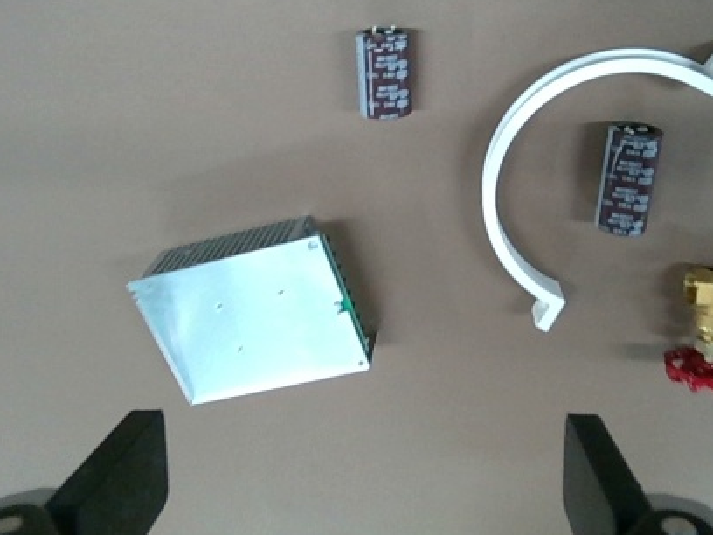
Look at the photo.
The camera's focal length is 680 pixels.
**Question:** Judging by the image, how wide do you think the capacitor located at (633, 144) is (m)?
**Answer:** About 0.03 m, judging by the image.

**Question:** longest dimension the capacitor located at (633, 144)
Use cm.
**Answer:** around 7 cm

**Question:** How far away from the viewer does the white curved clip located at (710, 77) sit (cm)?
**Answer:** That's 36 cm.

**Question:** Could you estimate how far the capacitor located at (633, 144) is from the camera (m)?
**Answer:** Its depth is about 0.37 m.

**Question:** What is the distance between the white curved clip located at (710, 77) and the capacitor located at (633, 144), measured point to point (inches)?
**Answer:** Around 2 in, point to point.

